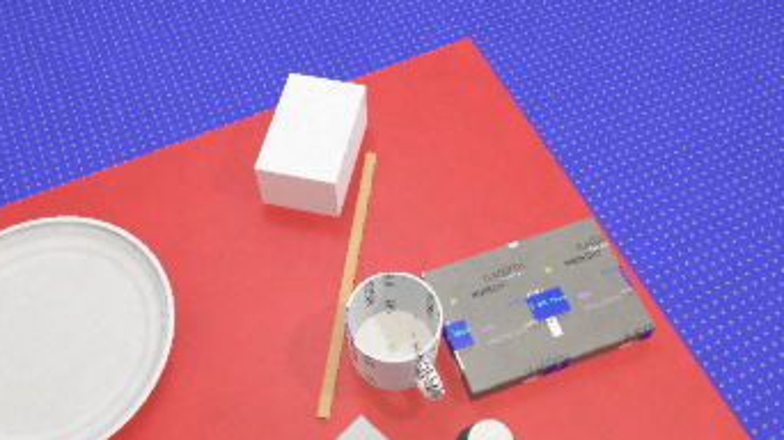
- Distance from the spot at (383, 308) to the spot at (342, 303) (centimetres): 3.7 centimeters
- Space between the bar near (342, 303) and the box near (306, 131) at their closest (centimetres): 0.9 centimeters
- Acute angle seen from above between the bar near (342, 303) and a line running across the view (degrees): 82°
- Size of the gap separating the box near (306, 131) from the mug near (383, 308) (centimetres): 10.2 centimeters
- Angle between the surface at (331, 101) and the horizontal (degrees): 0°
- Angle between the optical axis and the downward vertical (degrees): 30°
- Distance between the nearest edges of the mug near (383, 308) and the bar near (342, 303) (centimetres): 0.8 centimeters
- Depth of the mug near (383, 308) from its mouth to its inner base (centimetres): 6.8 centimeters
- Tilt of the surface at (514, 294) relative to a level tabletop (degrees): 0°
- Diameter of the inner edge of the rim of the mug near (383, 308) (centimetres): 7.3 centimeters
